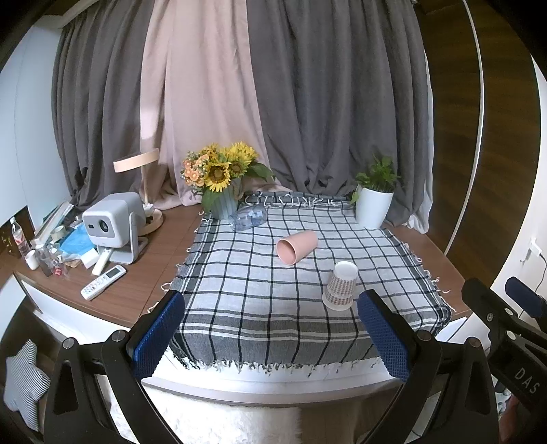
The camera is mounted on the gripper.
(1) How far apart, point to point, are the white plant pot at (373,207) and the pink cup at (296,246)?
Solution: 0.361 meters
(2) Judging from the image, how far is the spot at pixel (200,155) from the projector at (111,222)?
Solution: 0.342 meters
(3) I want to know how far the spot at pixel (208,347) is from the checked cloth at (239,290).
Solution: 0.153 meters
